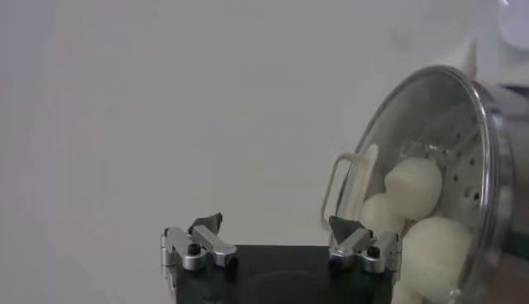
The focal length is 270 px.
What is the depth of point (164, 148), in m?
0.61
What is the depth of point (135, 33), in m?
0.60
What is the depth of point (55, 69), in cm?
59.5
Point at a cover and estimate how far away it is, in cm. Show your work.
Pixel: (430, 178)
Edge pixels: (412, 158), (412, 220)
Span in pixels = 220 − 158 = 62 px
Actual span ≈ 7.6 cm
Distance from the camera = focal length × actual span ÷ span in pixels = 270 × 7.6 ÷ 62 = 33.1 cm
